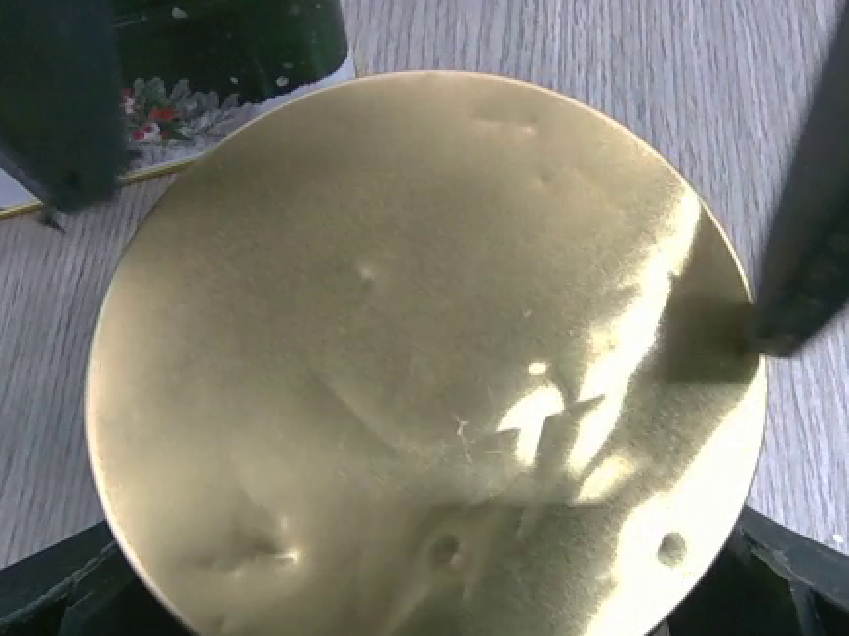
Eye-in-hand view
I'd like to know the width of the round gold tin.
Approx. 8.1 cm.
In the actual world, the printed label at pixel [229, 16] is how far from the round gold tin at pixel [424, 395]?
Approx. 10.7 cm.
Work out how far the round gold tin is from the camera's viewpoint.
Approx. 9.0 cm.
